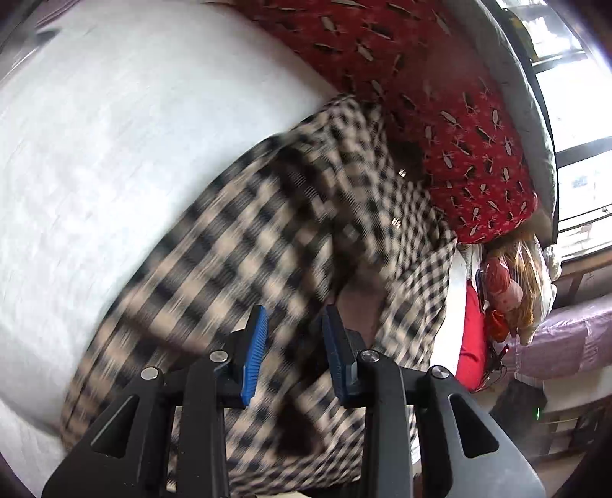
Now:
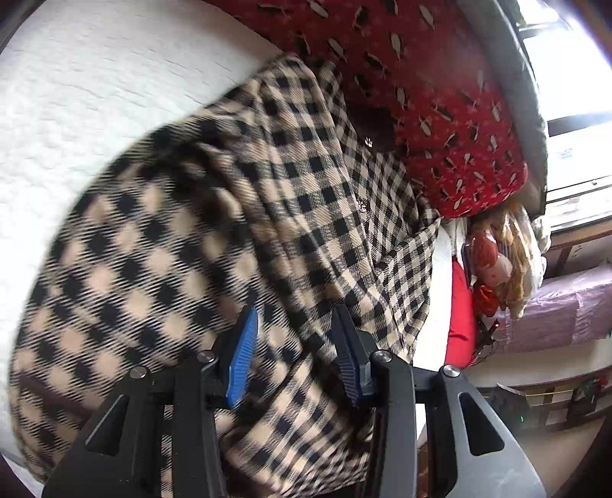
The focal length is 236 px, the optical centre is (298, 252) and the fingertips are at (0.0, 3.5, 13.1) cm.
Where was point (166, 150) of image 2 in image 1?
[276, 151]
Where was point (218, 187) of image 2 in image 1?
[309, 192]
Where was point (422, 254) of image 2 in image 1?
[441, 266]
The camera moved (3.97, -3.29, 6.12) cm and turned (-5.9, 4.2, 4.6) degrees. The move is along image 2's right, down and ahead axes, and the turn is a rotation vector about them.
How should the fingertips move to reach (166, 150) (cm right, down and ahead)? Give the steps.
In image 1: (276, 151)
Lens distortion: too large to triangulate
Estimated depth ≈ 11.6 cm
Right of the camera ≈ -7.9 cm
Down from the camera ≈ -6.1 cm
From the fingertips = (right, down, depth) - fingertips = (-7.9, -6.1, 11.6) - (0.0, 3.5, 13.1) = (-7.9, -9.6, -1.5) cm
Between the fingers? no
